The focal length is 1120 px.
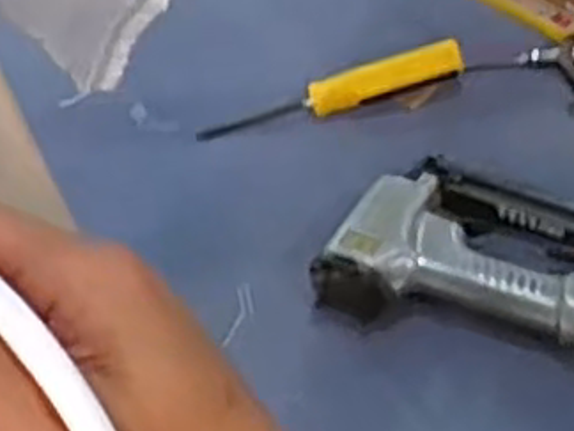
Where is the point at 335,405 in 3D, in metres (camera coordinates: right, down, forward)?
(0.029, 0.113, 0.672)

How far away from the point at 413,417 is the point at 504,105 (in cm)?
26.9

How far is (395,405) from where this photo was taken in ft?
2.171

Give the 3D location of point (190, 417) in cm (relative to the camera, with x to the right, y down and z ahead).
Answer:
(-2.3, 5.0, 28.4)

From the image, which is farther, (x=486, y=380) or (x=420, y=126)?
(x=420, y=126)

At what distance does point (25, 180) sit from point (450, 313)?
0.342 metres

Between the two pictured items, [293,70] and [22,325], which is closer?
[22,325]

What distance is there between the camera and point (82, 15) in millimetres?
403

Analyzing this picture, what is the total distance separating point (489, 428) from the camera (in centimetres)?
63.9

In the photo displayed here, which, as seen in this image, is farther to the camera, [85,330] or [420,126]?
[420,126]

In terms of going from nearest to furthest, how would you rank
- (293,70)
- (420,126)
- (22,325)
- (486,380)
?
1. (22,325)
2. (486,380)
3. (420,126)
4. (293,70)

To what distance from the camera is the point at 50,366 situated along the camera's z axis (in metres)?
0.268

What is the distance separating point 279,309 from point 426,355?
4.00 inches

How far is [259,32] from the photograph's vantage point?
38.44 inches

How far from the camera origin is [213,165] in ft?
2.743

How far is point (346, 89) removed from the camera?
2.734 ft

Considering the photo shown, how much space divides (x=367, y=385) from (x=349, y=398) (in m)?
0.013

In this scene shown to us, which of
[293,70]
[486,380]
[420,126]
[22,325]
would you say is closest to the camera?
[22,325]

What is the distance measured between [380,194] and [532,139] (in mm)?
138

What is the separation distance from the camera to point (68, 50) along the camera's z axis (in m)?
0.418

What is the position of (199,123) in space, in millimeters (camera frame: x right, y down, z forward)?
(-61, -67, 866)

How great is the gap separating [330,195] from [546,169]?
0.153 metres

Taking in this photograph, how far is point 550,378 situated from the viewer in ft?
2.087
